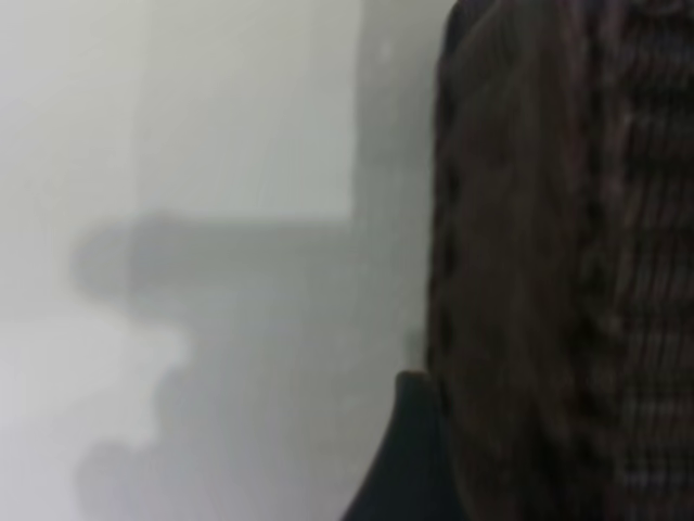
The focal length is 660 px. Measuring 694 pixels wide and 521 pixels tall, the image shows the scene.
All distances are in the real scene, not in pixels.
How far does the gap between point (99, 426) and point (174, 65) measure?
0.369 ft

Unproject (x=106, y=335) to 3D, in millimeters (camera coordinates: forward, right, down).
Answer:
(199, -74, 20)

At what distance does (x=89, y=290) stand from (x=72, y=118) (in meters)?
0.053

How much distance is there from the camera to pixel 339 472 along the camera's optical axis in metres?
0.209

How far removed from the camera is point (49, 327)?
19.7cm

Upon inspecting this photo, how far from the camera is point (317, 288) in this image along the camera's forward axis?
8.35 inches

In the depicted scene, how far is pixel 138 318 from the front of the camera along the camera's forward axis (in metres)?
0.201

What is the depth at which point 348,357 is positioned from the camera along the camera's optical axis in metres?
0.212

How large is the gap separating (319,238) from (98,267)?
0.221ft

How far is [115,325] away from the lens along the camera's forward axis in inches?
7.88

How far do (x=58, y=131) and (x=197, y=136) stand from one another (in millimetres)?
41

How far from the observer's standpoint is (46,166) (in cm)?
20.1

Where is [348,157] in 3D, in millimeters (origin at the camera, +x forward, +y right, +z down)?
(217, -2, -36)

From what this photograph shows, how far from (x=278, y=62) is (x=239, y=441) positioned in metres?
0.121

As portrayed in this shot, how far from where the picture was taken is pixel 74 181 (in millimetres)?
202

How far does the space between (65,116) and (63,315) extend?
0.197ft

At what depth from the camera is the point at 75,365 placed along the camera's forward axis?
19.7 centimetres

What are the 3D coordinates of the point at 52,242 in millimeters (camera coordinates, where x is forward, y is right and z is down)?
(199, -90, -8)
